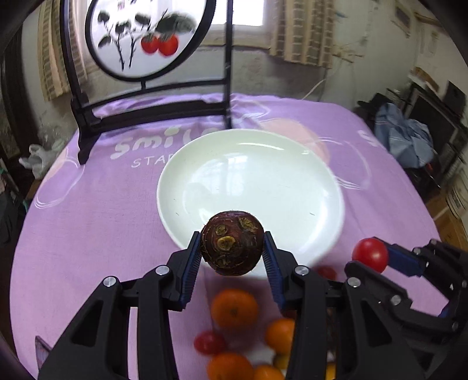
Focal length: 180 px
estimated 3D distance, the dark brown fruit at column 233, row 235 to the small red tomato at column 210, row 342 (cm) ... 11.6
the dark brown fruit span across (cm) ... 3.8
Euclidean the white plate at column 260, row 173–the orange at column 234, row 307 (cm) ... 20.2
